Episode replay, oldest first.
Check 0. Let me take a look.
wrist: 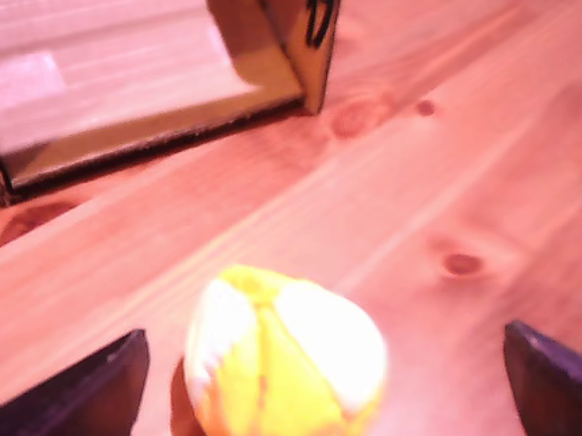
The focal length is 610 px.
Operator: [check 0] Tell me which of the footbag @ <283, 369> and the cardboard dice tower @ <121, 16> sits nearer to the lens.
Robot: the footbag
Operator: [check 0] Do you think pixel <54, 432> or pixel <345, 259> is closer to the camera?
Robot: pixel <54, 432>
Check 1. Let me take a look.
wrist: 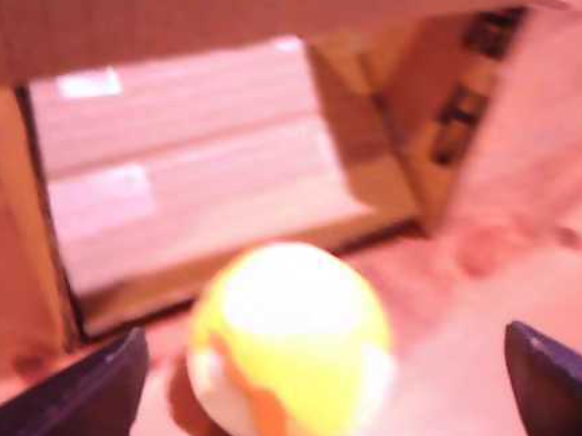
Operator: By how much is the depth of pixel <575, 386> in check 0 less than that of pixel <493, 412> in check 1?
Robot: 8.6 centimeters
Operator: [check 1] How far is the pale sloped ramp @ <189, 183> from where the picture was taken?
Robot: 20.1 centimeters
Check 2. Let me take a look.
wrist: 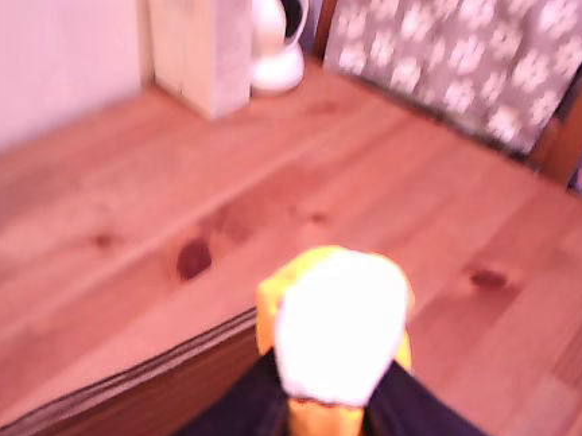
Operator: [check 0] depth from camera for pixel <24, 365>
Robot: 19.2 centimeters
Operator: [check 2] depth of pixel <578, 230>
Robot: 53.0 centimeters
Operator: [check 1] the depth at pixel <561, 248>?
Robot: 23.3 centimeters
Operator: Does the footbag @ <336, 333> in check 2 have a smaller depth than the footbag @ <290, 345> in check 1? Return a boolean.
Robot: true
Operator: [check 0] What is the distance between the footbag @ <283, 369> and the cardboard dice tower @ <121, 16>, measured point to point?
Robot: 19.1 centimeters
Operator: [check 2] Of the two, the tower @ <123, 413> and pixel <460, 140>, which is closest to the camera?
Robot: the tower @ <123, 413>
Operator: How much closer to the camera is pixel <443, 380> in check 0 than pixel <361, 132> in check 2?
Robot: 40.7 centimeters
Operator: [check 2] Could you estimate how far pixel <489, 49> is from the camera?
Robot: 59.8 centimeters
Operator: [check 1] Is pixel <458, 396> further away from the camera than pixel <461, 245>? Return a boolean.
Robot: false
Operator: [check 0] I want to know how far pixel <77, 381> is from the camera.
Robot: 10.4 centimeters
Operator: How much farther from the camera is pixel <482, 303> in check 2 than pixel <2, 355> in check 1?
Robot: 28.5 centimeters
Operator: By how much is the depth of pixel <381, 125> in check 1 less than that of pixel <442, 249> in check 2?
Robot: 27.4 centimeters
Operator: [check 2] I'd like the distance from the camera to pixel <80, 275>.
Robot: 45.4 centimeters
